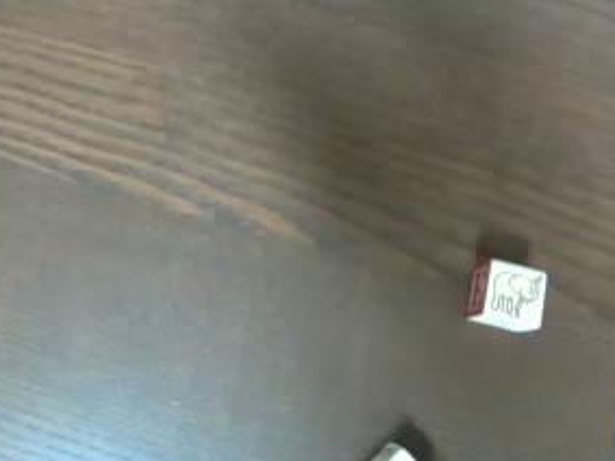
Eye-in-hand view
Does the block seen at x=509, y=285 fit in 0.023 meters of space side to side? Yes or no? No.
What depth does the camera see the block seen at x=509, y=285 at? Roughly is fine. Answer in a sentence. The camera is 0.36 meters from the block seen at x=509, y=285.
